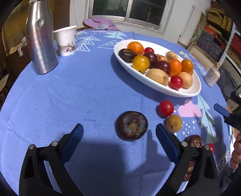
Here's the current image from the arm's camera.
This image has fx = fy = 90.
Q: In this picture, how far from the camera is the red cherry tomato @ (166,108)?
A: roughly 0.131 metres
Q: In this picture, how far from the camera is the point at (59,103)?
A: roughly 0.130 metres
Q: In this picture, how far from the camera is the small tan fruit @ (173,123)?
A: roughly 0.117 metres
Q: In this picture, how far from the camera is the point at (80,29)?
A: roughly 0.739 metres
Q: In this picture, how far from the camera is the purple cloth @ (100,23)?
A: roughly 0.731 metres
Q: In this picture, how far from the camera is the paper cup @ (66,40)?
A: roughly 0.181 metres
